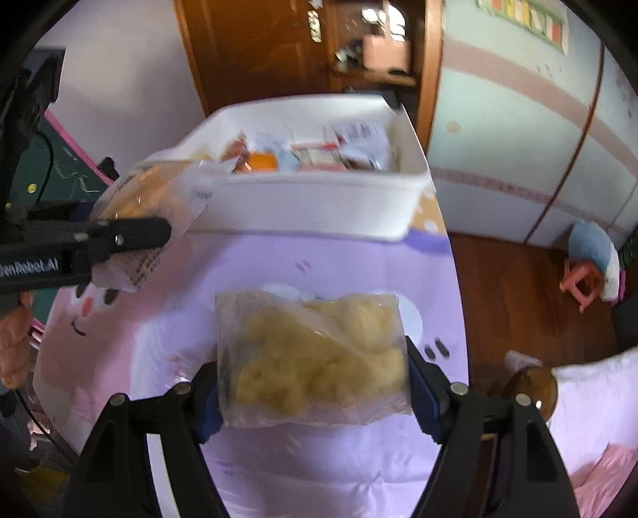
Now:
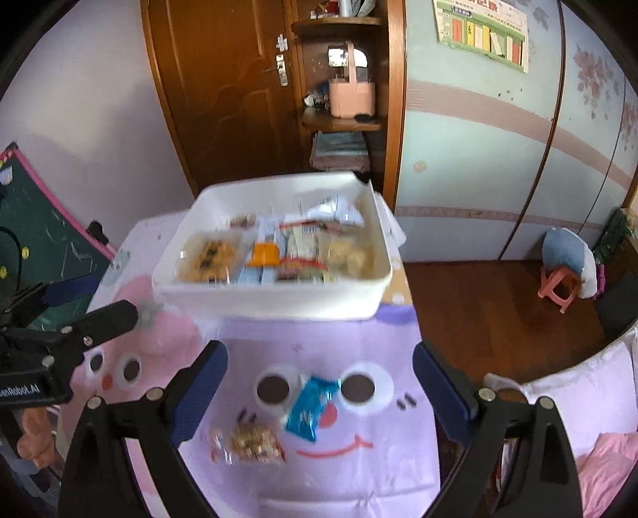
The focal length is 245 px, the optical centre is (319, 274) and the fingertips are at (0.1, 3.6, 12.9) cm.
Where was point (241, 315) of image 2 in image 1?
[241, 223]
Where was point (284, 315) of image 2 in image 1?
[291, 228]
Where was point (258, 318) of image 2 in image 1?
[260, 229]
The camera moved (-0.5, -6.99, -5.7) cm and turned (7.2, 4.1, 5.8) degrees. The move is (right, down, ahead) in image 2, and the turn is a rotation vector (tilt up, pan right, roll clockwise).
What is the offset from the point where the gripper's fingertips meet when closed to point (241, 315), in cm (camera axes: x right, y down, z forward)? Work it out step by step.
In image 1: (241, 223)
Lens distortion: too large to triangulate
Depth ≈ 32.0 cm
Right of the camera ≈ -10.7 cm
Down from the camera ≈ 5.6 cm
From the fingertips = (right, down, depth) - fingertips = (-10.7, 5.6, 32.0) - (0.1, 3.6, 12.9) = (-10.8, 2.0, 19.1) cm
If I closed now, would that point be between the fingertips? no
